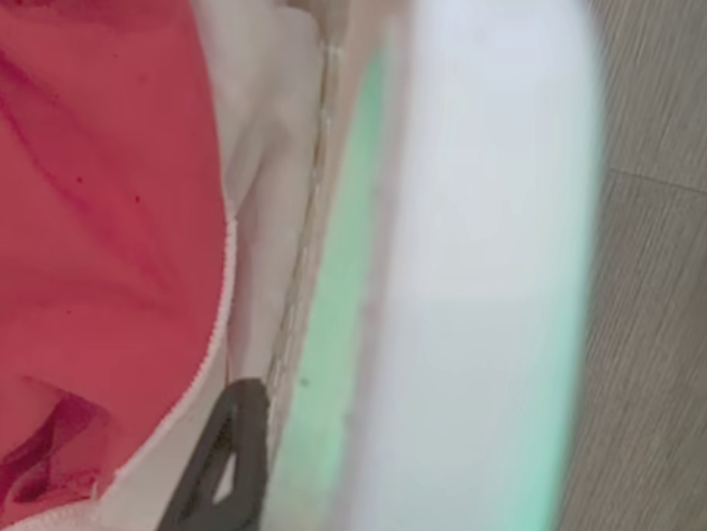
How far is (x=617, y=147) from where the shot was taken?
0.39 meters

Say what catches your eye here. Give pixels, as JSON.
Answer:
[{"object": "handle", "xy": [459, 338]}]

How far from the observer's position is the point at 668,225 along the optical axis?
0.40 m

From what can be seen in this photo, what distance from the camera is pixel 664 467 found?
0.43 metres

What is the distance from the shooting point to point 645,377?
16.36 inches
